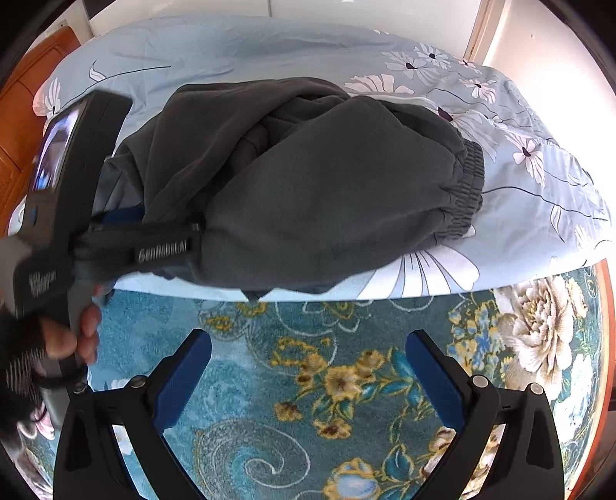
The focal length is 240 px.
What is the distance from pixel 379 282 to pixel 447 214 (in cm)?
9.4

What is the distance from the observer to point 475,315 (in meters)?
0.239

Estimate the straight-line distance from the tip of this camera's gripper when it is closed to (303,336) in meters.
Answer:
0.123

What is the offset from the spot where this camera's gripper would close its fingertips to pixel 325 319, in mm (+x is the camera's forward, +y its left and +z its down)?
(121, -18, 23)

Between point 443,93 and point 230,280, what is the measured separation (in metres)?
0.537

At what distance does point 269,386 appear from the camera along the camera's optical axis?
0.750 ft

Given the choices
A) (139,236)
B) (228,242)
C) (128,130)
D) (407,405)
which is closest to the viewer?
(139,236)

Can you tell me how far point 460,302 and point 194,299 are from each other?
12.89 inches

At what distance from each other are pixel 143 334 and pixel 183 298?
0.081m

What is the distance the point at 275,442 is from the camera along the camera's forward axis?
0.672 feet

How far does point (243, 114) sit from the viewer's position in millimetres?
146

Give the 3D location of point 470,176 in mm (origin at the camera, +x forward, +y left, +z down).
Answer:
(156, -139, -75)

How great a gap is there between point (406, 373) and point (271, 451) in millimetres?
175

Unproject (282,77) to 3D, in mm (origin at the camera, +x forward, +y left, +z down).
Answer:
(361, 50, -373)

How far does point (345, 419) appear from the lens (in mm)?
211

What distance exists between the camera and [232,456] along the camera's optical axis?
19.6 cm

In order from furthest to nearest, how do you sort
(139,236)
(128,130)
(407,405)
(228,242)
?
(128,130) > (407,405) > (228,242) > (139,236)

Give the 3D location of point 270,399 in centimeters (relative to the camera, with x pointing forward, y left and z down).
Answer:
(22.3, 4.0, 14.6)

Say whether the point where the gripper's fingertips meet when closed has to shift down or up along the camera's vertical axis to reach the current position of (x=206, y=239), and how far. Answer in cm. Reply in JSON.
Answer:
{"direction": "up", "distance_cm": 5.5}

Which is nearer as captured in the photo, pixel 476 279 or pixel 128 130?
pixel 476 279

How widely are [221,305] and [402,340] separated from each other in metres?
0.210

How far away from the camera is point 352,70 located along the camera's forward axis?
0.374m

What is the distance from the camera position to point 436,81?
372 millimetres

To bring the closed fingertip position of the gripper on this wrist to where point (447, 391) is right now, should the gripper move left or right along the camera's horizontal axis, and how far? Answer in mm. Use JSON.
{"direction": "right", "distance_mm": 49}

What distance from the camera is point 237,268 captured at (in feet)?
0.559

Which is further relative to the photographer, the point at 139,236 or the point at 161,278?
the point at 161,278
